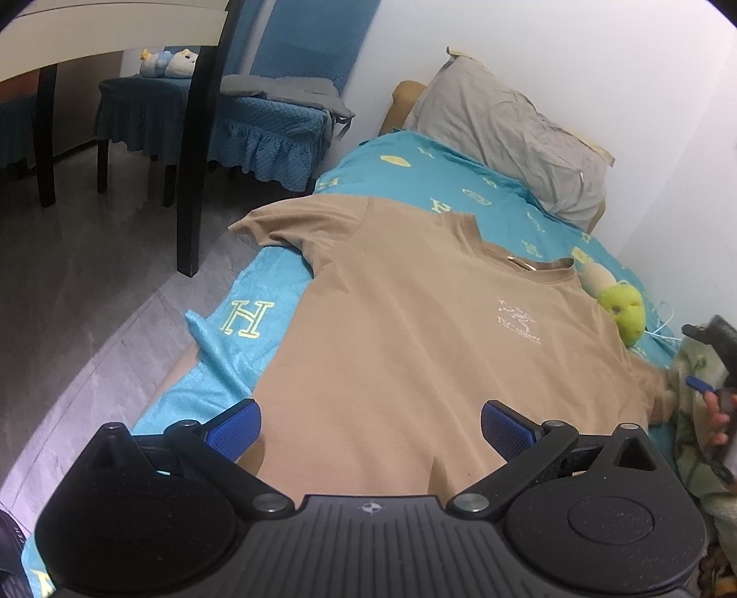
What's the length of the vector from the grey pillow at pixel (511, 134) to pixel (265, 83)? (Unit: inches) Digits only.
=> 29.1
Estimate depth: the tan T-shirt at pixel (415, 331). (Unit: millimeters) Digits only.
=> 299
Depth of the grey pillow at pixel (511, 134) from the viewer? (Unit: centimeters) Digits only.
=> 83.0
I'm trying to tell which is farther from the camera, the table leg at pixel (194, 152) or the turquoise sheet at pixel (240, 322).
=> table leg
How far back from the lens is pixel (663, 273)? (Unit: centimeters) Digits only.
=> 91.0
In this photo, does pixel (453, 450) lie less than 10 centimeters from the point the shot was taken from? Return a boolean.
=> false
